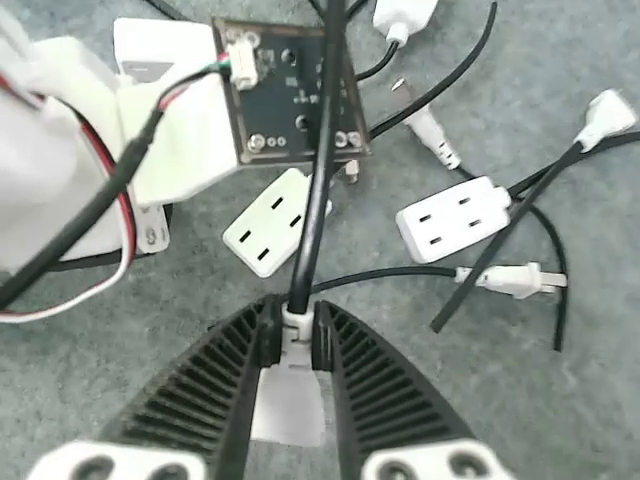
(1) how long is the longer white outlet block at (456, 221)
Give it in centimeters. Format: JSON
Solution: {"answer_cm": 5.6}
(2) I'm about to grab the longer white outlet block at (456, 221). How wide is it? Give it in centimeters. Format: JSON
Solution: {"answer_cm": 3.0}
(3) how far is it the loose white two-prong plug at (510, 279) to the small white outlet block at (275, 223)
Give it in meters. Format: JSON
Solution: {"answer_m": 0.118}
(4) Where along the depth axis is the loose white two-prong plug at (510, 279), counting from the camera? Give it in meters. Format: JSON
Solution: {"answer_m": 0.223}
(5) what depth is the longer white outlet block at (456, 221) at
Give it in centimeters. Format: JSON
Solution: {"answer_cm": 22.0}
